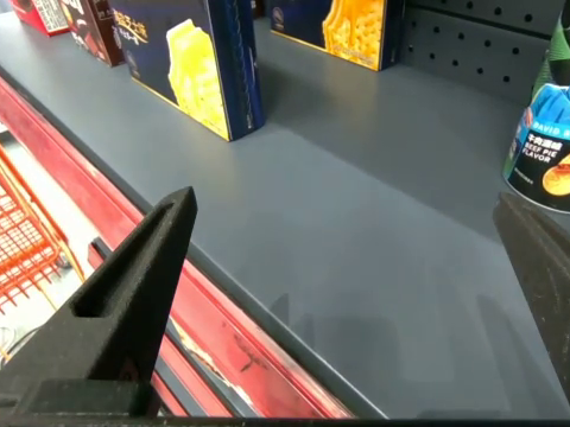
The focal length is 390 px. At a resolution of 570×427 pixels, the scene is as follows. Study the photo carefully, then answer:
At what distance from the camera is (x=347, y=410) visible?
0.568 feet

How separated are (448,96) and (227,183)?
0.702ft

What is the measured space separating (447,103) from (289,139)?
14.7 centimetres

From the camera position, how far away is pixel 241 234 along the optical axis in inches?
9.47

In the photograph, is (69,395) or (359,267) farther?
(359,267)

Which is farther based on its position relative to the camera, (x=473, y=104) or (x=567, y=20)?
(x=473, y=104)

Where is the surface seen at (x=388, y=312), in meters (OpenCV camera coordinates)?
(0.054, 0.051, 0.197)

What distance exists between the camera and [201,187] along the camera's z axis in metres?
0.275

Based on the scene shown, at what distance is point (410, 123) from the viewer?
12.35 inches

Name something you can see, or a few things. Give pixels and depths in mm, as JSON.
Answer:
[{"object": "grey shelf", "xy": [358, 202], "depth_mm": 252}]

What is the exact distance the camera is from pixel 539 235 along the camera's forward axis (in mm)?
97

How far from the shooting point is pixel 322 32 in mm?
446

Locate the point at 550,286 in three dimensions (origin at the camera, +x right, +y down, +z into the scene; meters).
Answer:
(0.065, 0.018, 0.090)

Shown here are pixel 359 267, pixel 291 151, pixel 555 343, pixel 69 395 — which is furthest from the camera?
pixel 291 151

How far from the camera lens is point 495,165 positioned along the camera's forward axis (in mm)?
274

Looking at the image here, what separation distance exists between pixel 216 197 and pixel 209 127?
0.083 m

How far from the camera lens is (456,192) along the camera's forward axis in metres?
0.255

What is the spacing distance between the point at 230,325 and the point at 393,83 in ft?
0.899
